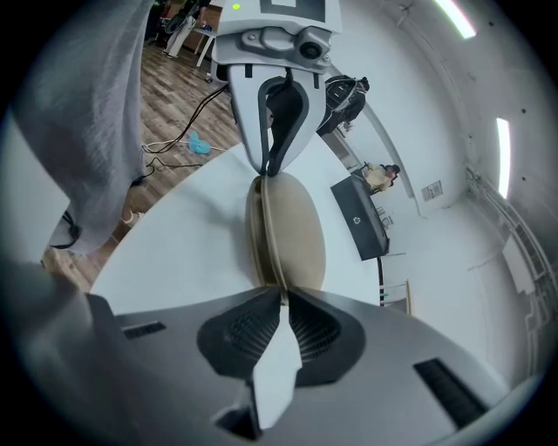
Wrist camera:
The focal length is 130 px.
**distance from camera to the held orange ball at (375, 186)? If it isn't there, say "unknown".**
unknown

